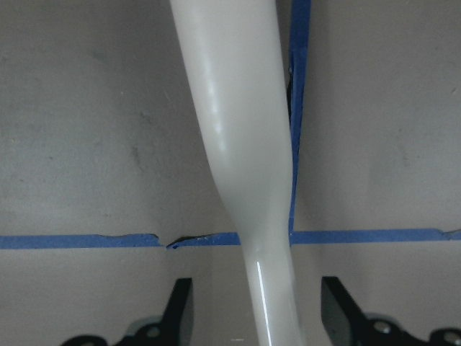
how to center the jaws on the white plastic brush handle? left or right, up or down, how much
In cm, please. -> 1.3 centimetres left and 11.4 centimetres up
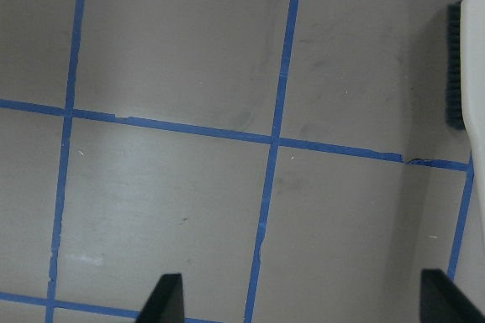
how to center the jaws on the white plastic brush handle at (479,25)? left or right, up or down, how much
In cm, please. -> 20.4 centimetres right and 15.4 centimetres up
